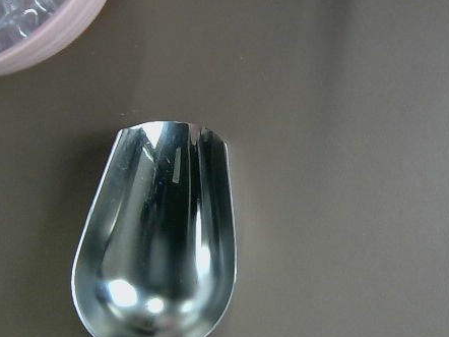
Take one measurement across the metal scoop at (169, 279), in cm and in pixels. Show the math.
Real size ~ 9.7 cm
Edges: (77, 252), (230, 298)
Size in the image = sqrt((230 - 77)**2 + (298 - 252)**2) = 160 px
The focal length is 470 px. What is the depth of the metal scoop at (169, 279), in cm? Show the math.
Depth = focal length * real size / size in the image = 470 * 9.7 / 160 = 28.5 cm
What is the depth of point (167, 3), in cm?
31.9
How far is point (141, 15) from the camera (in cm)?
31.8
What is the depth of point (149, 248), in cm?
29.7
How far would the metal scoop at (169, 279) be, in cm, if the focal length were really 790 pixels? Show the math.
Depth = focal length * real size / size in the image = 790 * 9.7 / 160 = 47.9 cm
